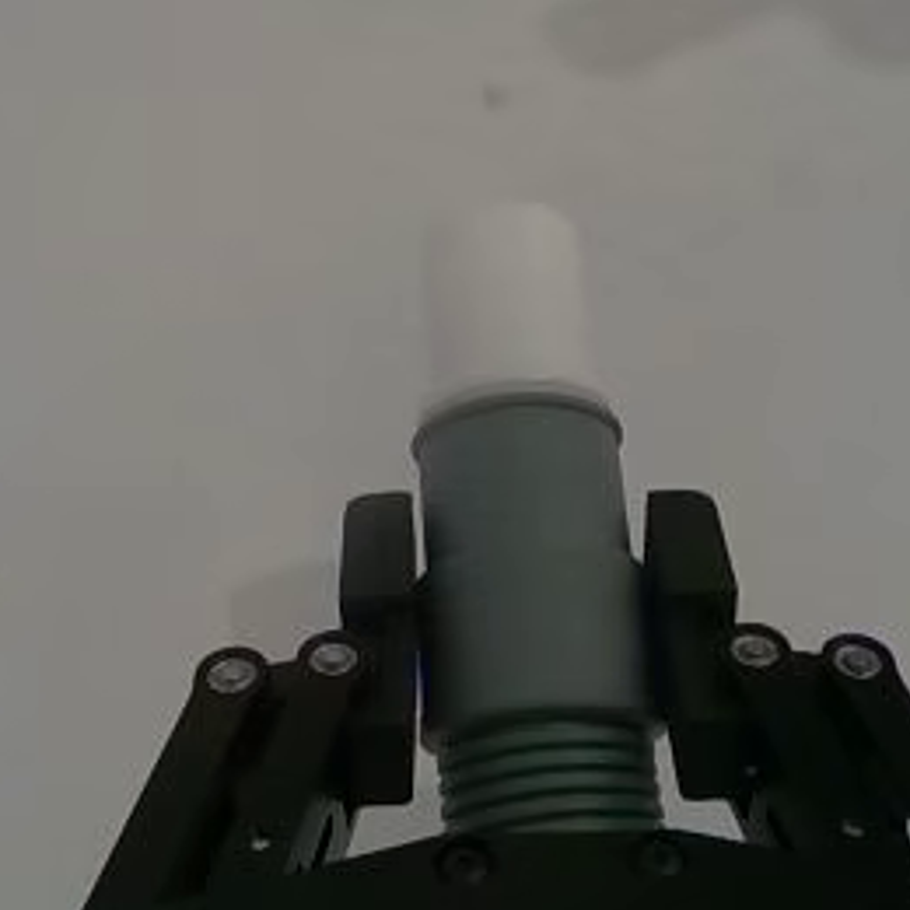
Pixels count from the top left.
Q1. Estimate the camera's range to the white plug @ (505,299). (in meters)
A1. 0.174 meters

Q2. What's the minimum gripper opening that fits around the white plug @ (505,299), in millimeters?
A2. 21 millimeters

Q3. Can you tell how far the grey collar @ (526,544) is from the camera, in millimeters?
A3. 150 millimeters

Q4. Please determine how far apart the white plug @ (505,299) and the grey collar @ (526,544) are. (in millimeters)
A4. 37 millimeters

